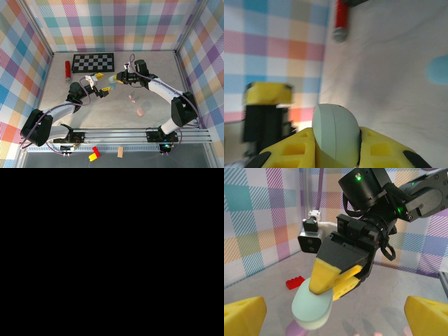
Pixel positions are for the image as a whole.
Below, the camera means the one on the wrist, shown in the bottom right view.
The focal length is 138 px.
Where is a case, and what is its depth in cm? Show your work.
Pixel: (311, 308)
Edge pixels: (294, 297), (329, 314)
Size in pixels = sqrt((329 - 294)**2 + (314 - 297)**2) = 39 px
True size ~ 4.2 cm
Depth = focal length * true size / size in pixels = 138 * 4.2 / 39 = 14.9 cm
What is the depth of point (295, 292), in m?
0.474
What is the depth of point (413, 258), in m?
0.679
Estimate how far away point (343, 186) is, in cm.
22.0
